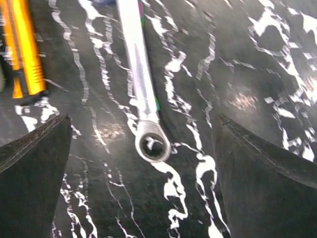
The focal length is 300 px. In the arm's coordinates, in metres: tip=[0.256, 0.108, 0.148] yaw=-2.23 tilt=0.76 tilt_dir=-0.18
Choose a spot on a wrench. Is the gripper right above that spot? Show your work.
Wrench: at (134, 45)
Spot straight below the gripper: (195, 71)
Error right in the image ≈ -0.057 m
Error up in the image ≈ 0.022 m
Image right, in the arm's axes = (cos(yaw), sin(yaw)) = (cos(-2.23), sin(-2.23)) = (-0.612, -0.790)
Image up, in the arm's axes = (-sin(yaw), cos(yaw)) = (0.790, -0.612)
Move = error right × image right + error up × image up = -0.057 × (-0.612, -0.790) + 0.022 × (0.790, -0.612) = (0.052, 0.032) m
Target = tip + move = (0.256, 0.108) + (0.052, 0.032) = (0.308, 0.140) m
Distance to move = √(0.052² + 0.032²) = 0.061 m
Lined up (within 0.02 m)? 0.061 ≥ 0.02, so no
